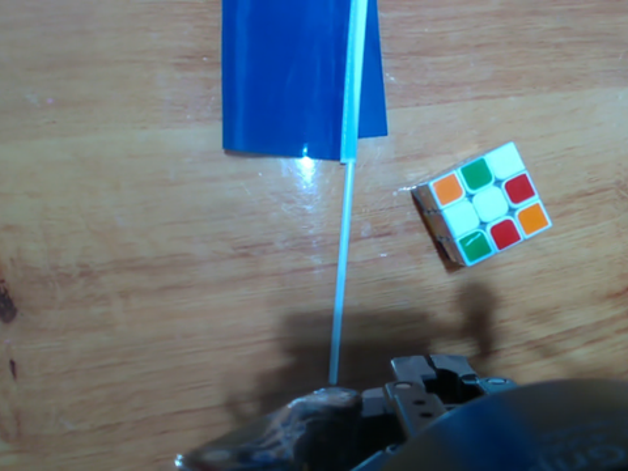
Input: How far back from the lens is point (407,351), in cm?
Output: roughly 40.0 centimeters
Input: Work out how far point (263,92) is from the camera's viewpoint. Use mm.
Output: roughly 386 millimeters
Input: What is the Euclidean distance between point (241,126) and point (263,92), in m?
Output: roughly 0.026 meters
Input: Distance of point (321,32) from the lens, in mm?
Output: roughly 385 millimeters
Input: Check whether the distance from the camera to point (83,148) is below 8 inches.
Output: no
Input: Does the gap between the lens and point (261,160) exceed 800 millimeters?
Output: no
